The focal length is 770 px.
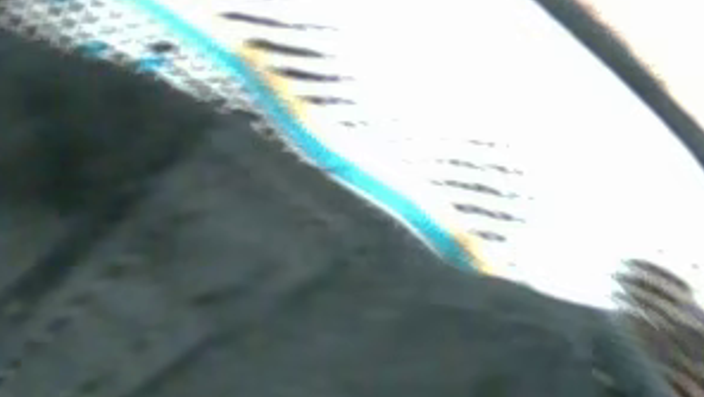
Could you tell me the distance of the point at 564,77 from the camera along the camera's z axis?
0.316 ft

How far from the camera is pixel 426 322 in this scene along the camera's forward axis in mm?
103

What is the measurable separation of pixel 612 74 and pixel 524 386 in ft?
0.14

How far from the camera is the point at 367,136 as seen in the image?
0.10 meters

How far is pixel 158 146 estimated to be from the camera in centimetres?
9.3

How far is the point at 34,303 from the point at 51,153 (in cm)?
2.0

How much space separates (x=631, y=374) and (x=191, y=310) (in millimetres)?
58

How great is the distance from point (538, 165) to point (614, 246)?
0.01 metres

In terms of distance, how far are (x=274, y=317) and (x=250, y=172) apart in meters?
0.02

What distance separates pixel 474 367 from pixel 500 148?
1.15 inches

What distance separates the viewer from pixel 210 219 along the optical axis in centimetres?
9.6

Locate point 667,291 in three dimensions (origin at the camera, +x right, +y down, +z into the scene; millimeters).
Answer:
(39, 12, 105)

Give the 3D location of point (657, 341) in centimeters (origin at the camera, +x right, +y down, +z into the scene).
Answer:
(3.9, 1.9, 10.8)

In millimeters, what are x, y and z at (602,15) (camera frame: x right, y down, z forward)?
(27, -20, 94)

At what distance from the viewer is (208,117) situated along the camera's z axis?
0.09m

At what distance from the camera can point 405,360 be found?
0.10 meters

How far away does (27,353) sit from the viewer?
9.5cm

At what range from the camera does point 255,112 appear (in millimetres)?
94
